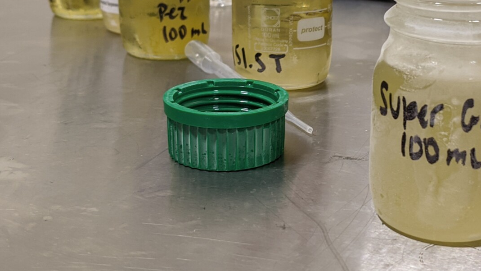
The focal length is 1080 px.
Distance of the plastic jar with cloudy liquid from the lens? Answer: 38.8 centimetres
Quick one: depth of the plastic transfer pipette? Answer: 55.4 centimetres
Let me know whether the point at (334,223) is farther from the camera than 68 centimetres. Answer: nope
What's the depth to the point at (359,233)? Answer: 40.4 centimetres
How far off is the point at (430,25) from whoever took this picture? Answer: 39.3 centimetres
